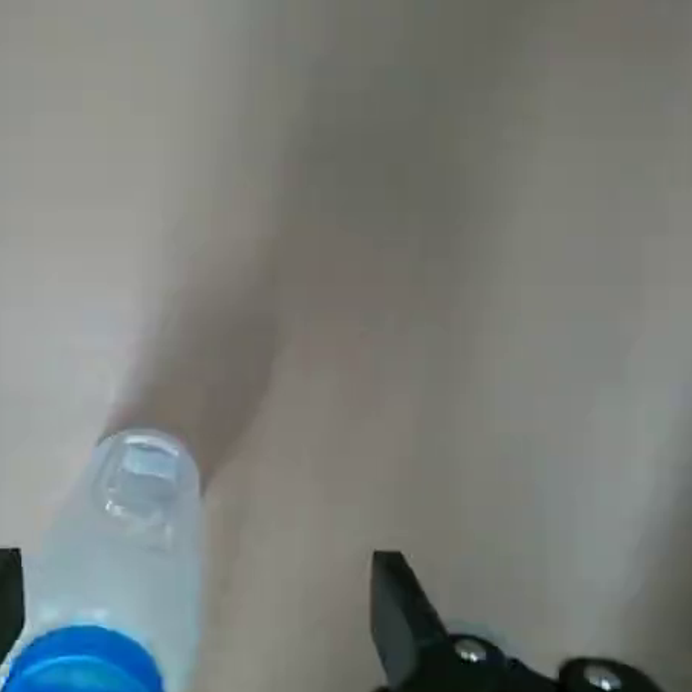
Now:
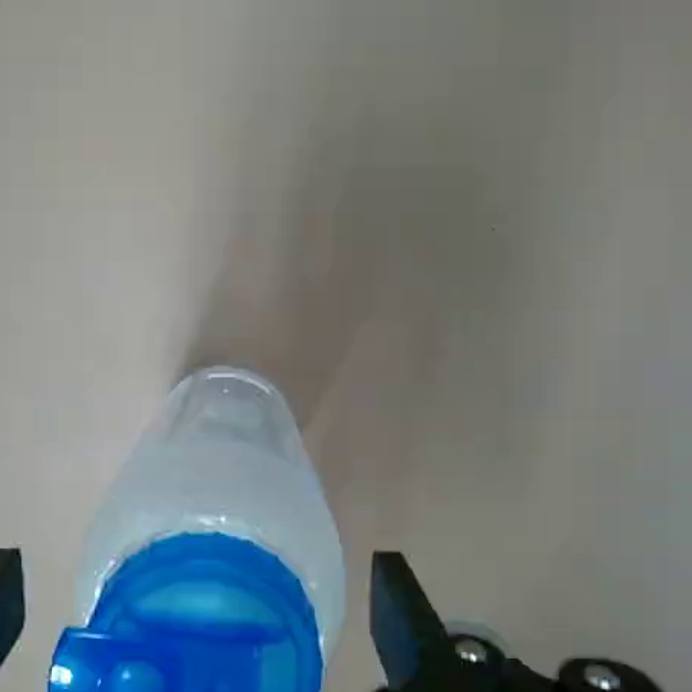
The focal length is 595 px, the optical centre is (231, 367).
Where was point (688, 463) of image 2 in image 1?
[521, 525]
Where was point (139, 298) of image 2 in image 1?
[73, 372]
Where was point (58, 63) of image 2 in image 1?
[10, 167]
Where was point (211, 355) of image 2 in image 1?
[133, 422]
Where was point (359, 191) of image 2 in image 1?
[264, 293]
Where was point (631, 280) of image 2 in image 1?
[484, 377]
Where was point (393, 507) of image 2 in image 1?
[281, 553]
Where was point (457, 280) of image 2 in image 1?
[343, 370]
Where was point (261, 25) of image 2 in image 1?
[188, 148]
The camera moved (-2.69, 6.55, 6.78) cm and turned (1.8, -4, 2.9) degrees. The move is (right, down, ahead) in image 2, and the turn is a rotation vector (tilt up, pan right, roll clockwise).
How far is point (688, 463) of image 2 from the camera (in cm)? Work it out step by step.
Match in image 1: (521, 525)
Lens distortion: small
Without the rotation = (521, 525) rotated by (-1.8, 4, -2.9) degrees = (586, 535)
Shift in x = 586 - 688 = -102 px
Pixels from centre = 586 - 231 = 355 px
Depth = (focal length * move right - pixels from centre * move ahead) / shift = (595 * (-2.69) - 355 * 6.78) / (-102) = (-1600.55 - 2406.9) / (-102) = -4007.45 / (-102) = 39.3 cm
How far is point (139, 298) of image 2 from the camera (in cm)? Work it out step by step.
Match in image 1: (73, 372)
Lens distortion: small
Without the rotation = (73, 372) rotated by (-1.8, 4, -2.9) degrees = (118, 397)
Shift in y = 397 - 298 = 99 px
Pixels from centre = 397 - 367 = 30 px
Depth = (focal length * move down - pixels from centre * move ahead) / shift = (595 * 6.55 - 30 * 6.78) / 99 = (3897.25 - 203.4) / 99 = 3693.85 / 99 = 37.3 cm
